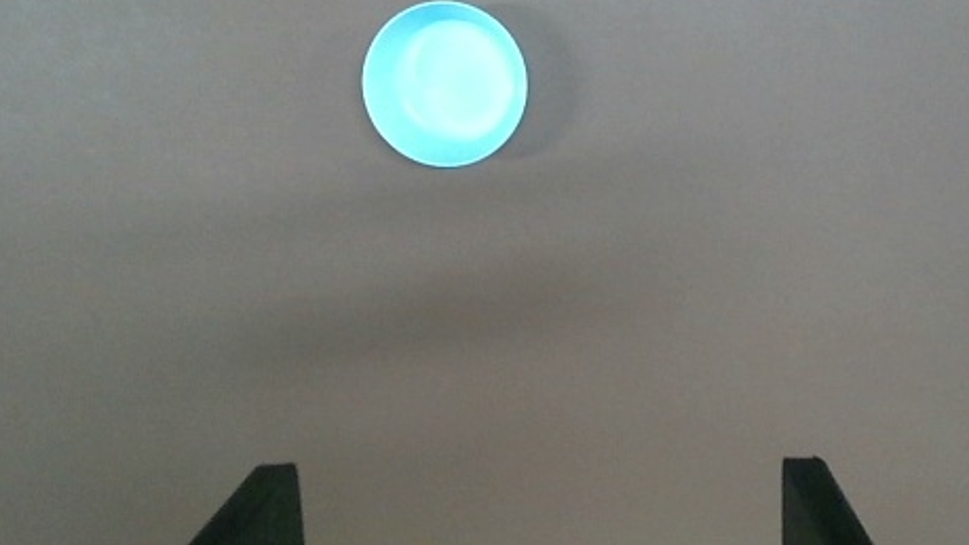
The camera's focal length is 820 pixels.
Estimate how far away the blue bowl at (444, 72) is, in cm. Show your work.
Actual size ~ 12.2 cm
Edges: (386, 25), (504, 143)
Size in pixels = sqrt((504 - 386)**2 + (143 - 25)**2) = 167 px
Distance from the camera = focal length * actual size / size in pixels = 820 * 12.2 / 167 = 59.9 cm
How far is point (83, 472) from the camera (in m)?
0.694
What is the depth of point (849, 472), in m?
0.680
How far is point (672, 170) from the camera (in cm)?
64.2
